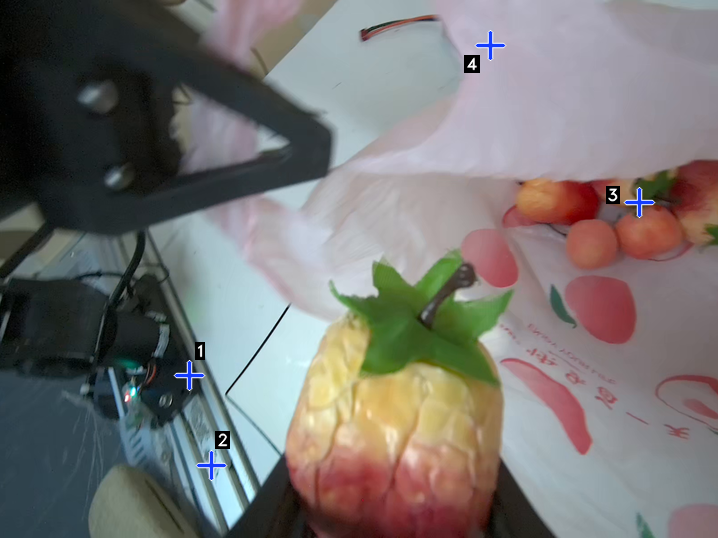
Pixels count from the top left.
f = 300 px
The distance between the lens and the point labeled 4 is 9.5 cm.
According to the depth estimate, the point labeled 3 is 22.2 cm from the camera.
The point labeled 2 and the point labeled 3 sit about 47.4 cm from each other.
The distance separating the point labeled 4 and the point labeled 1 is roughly 42.3 cm.
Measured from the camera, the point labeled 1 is 38.5 cm away.
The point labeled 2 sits 34.7 cm from the camera.
